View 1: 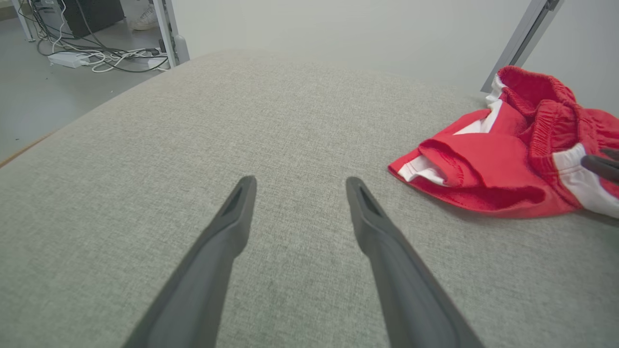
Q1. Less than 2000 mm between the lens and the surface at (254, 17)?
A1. yes

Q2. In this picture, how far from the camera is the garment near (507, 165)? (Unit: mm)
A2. 186 mm

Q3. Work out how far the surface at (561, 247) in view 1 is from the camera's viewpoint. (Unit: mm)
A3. 157 mm

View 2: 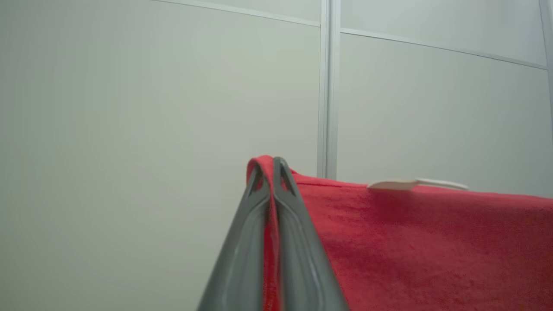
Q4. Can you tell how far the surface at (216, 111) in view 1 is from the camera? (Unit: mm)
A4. 250 mm

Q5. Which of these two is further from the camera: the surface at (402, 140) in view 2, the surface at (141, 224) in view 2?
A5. the surface at (402, 140) in view 2

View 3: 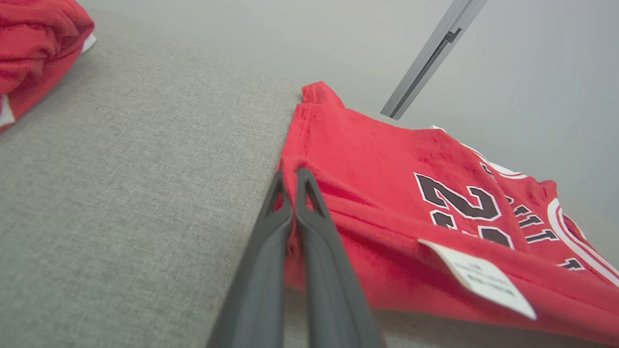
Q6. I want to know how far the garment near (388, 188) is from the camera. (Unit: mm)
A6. 246 mm

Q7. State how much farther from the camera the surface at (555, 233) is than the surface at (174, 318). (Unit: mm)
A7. 169 mm

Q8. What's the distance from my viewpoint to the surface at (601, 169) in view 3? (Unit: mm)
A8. 751 mm

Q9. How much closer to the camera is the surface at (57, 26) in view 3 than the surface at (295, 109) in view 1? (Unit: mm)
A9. 100 mm

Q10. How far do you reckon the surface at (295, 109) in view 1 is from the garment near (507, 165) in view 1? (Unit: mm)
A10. 200 mm

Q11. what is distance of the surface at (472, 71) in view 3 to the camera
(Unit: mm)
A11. 639 mm

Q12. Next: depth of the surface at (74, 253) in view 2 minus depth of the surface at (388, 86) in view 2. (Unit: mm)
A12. -204 mm

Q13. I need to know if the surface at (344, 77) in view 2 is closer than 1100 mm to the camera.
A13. yes

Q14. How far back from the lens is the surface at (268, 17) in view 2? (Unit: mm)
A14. 640 mm

